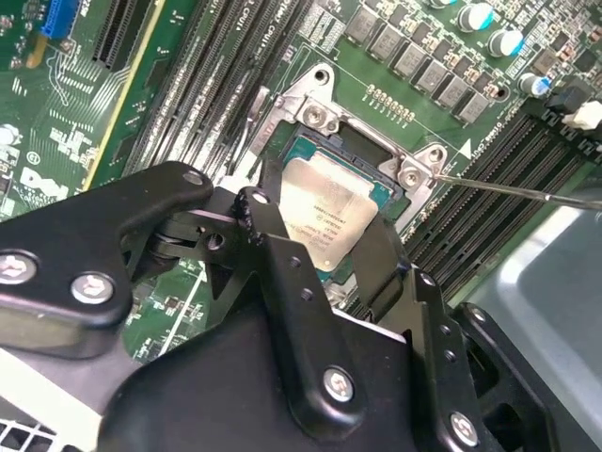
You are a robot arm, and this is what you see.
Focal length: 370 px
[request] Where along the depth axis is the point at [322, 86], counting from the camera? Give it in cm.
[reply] 14
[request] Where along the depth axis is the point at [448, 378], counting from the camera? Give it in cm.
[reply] 8
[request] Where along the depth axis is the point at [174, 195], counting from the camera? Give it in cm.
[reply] 9
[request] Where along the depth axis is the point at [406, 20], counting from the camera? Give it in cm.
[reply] 13
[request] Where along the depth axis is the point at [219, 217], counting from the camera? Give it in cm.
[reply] 10
